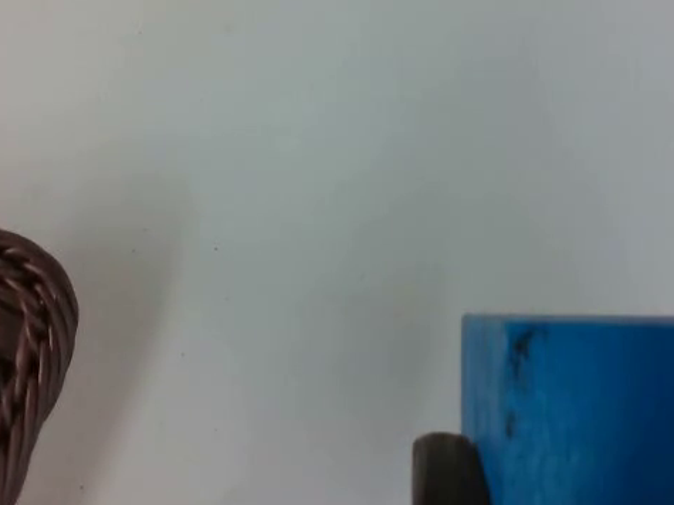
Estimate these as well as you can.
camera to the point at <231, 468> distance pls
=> Around 414 millimeters.
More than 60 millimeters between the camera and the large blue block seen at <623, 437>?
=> Yes.
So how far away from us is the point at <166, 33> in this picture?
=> I'd estimate 517 millimeters.
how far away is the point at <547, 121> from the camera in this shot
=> Its depth is about 474 millimeters.
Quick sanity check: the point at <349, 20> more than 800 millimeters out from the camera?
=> No.
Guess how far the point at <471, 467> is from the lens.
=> 102 millimeters or so.
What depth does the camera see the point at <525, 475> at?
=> Approximately 85 millimeters.
